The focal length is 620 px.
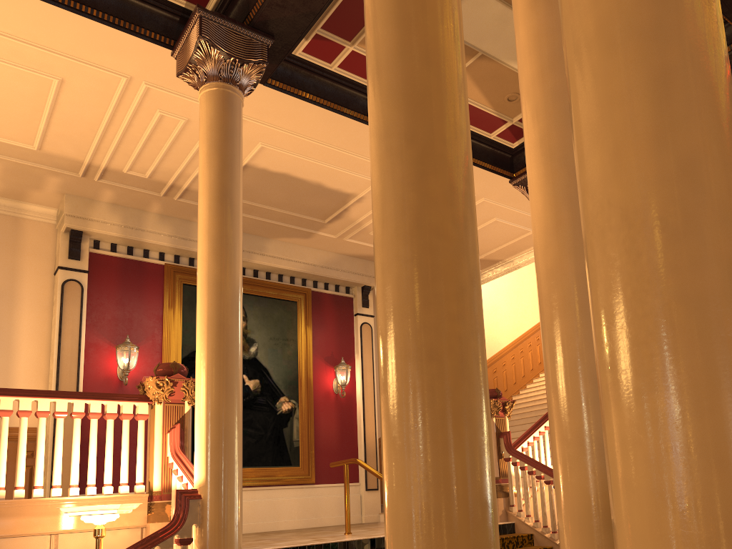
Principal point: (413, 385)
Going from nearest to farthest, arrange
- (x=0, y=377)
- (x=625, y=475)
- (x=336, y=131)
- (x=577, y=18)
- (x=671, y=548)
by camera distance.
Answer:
1. (x=671, y=548)
2. (x=625, y=475)
3. (x=577, y=18)
4. (x=336, y=131)
5. (x=0, y=377)

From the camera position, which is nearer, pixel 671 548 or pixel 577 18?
pixel 671 548

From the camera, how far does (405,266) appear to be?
190 centimetres

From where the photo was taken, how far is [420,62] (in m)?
2.01

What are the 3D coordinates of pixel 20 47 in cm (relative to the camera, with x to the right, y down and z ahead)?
(-376, -318, 586)

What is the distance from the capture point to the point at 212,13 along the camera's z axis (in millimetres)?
5019

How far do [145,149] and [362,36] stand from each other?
337 centimetres

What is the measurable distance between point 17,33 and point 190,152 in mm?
2239

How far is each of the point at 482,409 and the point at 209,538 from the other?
10.7 feet

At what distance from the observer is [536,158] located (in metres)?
2.61

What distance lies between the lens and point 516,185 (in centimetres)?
802

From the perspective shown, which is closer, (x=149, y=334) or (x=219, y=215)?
(x=219, y=215)

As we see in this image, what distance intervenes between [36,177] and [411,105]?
806 centimetres

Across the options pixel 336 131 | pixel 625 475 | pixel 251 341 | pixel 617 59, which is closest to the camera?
pixel 625 475

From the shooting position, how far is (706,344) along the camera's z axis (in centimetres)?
117

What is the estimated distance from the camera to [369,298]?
11813 mm

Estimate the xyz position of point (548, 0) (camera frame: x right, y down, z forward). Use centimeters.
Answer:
(55, -164, 265)

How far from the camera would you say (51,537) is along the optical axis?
5040 mm

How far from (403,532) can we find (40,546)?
4428 mm

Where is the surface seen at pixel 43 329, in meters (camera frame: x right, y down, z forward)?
(-5.17, -0.77, 8.64)

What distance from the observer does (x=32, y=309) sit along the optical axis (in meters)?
8.60

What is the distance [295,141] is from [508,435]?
15.1 feet

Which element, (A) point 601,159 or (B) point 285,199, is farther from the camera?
(B) point 285,199
